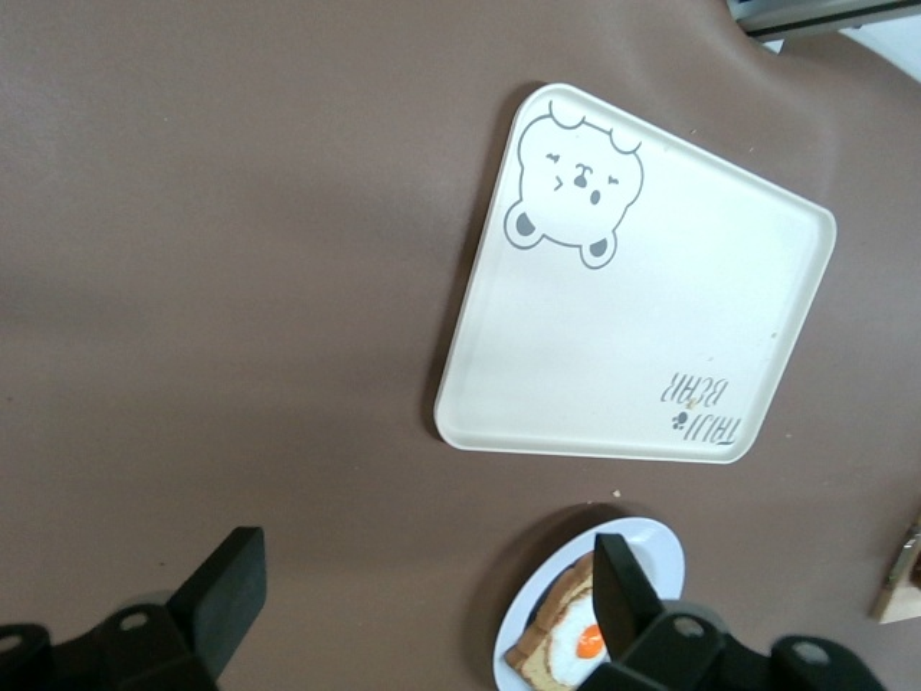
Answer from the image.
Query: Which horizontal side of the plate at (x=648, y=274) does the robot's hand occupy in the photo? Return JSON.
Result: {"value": "left"}
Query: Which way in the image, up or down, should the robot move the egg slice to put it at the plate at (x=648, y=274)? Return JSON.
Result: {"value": "up"}
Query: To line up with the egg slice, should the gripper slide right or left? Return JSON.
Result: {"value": "right"}
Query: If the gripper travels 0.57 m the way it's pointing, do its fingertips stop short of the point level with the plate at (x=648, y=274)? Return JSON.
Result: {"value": false}
